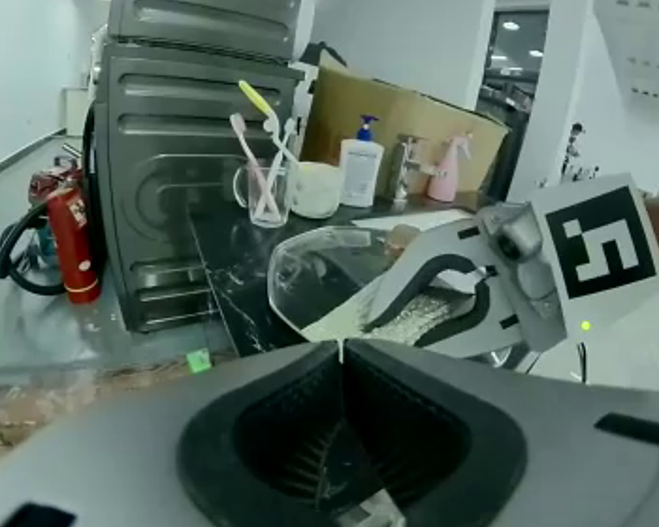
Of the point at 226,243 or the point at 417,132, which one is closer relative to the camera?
the point at 226,243

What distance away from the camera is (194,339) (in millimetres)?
933

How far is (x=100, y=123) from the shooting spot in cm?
50.0

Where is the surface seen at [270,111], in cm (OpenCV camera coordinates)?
(-10.8, -26.8, 45.3)

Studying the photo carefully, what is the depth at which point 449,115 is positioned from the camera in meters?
0.692

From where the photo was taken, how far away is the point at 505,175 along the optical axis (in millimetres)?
1784

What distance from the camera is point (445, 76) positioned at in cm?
109.3

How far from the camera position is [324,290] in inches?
12.98

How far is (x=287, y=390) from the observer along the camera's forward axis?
8.2 centimetres

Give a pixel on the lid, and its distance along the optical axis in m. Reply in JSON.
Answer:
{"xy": [321, 277], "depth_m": 0.352}

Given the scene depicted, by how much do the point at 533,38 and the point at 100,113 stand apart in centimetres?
607.7

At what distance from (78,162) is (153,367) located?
91.6cm

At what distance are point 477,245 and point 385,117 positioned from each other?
0.659 metres

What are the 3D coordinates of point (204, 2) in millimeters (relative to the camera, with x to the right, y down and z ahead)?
(-302, -591, 456)

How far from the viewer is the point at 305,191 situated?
1.618 ft

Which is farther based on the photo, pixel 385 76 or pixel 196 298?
pixel 385 76

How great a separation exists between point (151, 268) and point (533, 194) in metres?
0.906

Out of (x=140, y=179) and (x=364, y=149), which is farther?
(x=140, y=179)
